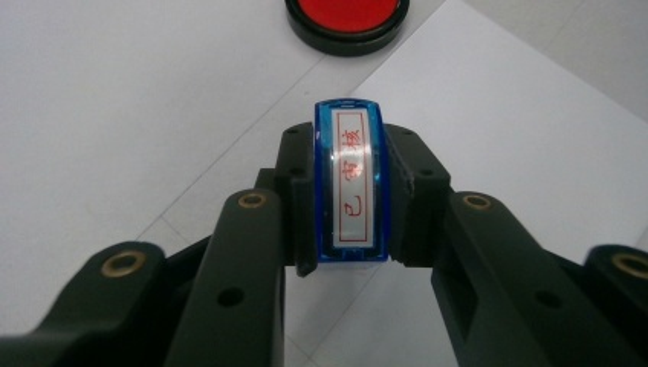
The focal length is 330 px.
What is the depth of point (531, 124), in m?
0.173
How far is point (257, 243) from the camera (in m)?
0.066
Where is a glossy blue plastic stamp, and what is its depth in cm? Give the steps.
Position in the image: (352, 173)
Endpoints: (352, 100), (352, 260)
Size in pixels = 260 − 100 = 160 px
Physical size ≈ 5.4 cm
Depth = focal length × physical size ÷ size in pixels = 330 × 5.4 ÷ 160 = 11.1 cm
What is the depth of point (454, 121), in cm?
17.2
